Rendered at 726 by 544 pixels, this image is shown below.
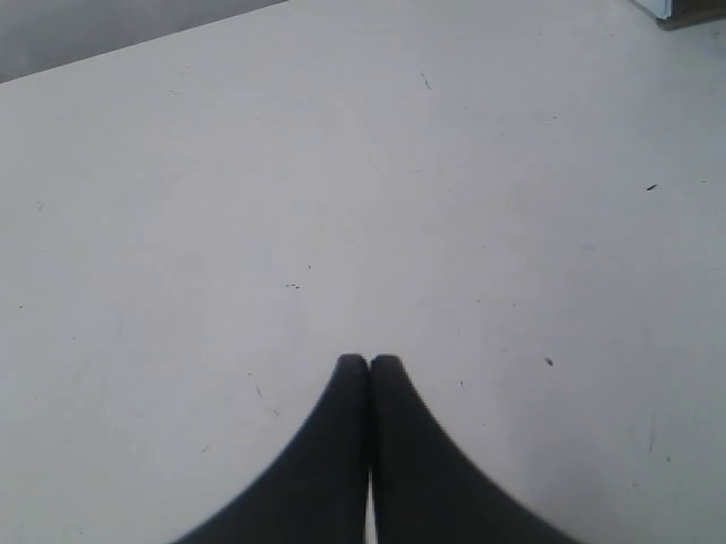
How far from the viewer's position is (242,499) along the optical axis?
0.068m

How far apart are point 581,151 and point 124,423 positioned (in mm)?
293

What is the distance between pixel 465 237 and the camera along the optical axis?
0.309m

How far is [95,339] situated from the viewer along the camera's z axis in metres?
0.318

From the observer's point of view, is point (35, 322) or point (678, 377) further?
point (35, 322)

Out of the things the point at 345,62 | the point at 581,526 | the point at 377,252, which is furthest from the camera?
the point at 345,62

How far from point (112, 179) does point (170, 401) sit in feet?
0.784

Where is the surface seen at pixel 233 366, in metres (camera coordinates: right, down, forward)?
(-0.064, 0.060, 0.282)

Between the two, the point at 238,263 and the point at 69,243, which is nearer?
the point at 238,263

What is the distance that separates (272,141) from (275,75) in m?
0.119

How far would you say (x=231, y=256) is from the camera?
1.126 feet

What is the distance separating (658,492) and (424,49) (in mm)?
393

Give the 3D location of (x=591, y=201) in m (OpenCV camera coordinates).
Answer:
(0.126, -0.025, 0.307)

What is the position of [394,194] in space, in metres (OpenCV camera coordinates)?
(0.021, -0.033, 0.351)

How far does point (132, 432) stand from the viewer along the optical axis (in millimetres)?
268

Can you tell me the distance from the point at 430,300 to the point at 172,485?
0.144m

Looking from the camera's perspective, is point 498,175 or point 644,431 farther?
point 498,175

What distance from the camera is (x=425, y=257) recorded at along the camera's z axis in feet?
1.001

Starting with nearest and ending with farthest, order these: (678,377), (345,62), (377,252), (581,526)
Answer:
(581,526), (678,377), (377,252), (345,62)

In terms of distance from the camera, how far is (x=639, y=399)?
224 millimetres

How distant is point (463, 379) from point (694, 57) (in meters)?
0.295

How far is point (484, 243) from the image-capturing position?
0.303 m

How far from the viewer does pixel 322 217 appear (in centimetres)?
35.1
